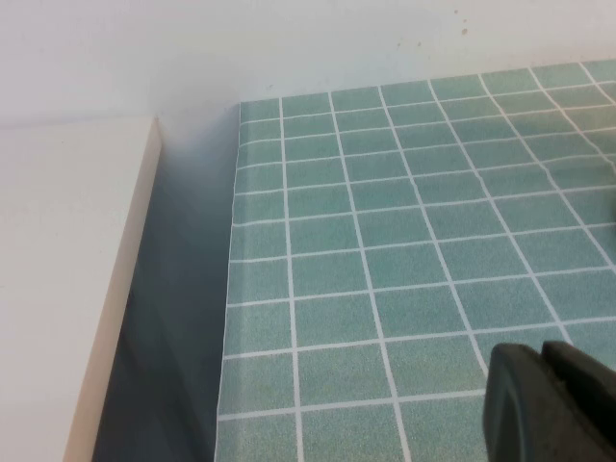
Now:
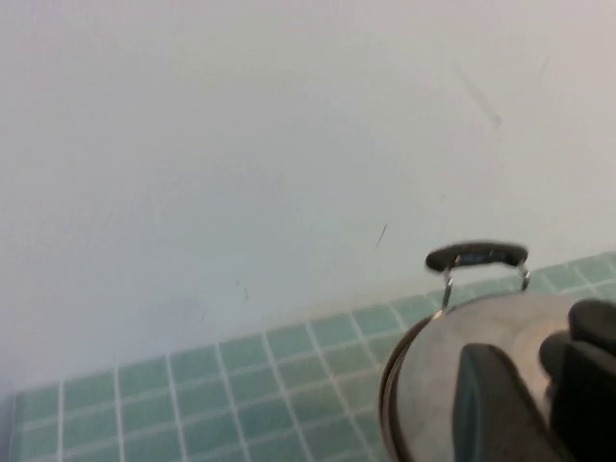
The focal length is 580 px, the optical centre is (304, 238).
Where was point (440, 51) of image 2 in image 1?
out of view
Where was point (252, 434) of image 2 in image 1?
[468, 140]
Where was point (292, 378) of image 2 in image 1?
[512, 105]
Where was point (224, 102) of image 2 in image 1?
out of view
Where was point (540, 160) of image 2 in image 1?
out of view
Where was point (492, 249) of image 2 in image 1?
out of view
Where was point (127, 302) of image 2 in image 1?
[347, 16]
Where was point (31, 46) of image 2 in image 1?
out of view
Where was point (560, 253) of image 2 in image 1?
out of view
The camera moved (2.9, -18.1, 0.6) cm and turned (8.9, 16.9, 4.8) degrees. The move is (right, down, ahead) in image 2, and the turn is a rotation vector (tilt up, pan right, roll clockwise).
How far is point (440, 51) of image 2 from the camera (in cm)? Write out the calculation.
Same point in image 1: out of view, so can't triangulate
Estimated depth ≈ 54.2 cm
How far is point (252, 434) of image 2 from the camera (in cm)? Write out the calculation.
Same point in image 1: (468, 140)
Lens distortion: small
Corrected for the turn = (468, 140) rotated by (-8.9, -16.9, -4.8) degrees = (287, 228)
Disparity in y = 228 − 434 = -206 px
Pixels from centre = 228 − 238 = -10 px
Depth = (focal length × move down − pixels from centre × move ahead) / disparity = (580 × (-18.1) − (-10) × 0.6) / (-206) = (-10498 − (-6)) / (-206) = -10492 / (-206) = 50.9 cm
